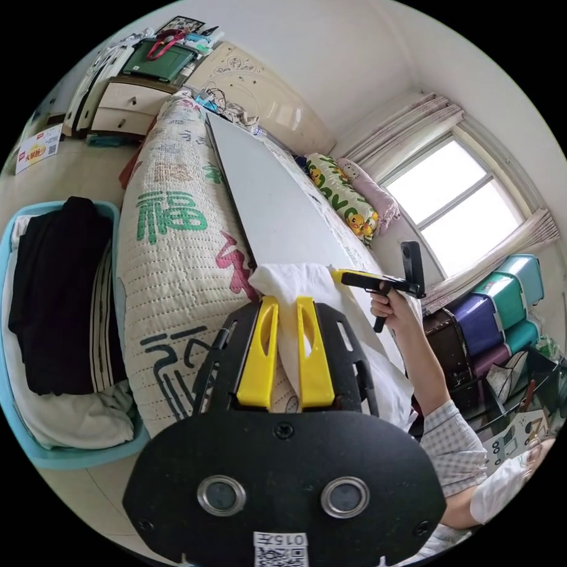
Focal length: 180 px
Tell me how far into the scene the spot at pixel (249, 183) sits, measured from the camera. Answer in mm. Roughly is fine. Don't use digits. five hundred two millimetres
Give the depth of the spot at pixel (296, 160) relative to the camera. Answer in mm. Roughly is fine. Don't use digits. two thousand one hundred eighty-three millimetres
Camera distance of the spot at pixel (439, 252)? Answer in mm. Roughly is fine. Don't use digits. one thousand nine hundred eighty millimetres
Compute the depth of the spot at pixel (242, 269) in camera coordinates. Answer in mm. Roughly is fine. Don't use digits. two hundred ninety-nine millimetres
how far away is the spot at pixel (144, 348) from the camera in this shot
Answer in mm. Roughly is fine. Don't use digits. one hundred fifty-two millimetres
